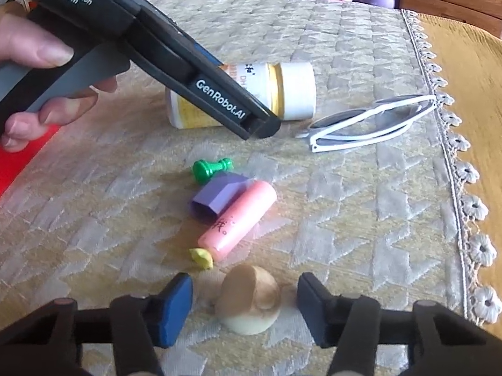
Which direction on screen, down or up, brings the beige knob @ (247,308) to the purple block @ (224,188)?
Up
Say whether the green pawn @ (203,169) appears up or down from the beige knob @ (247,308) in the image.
Up
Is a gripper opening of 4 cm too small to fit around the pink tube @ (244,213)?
Nope
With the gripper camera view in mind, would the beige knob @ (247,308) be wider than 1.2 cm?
Yep
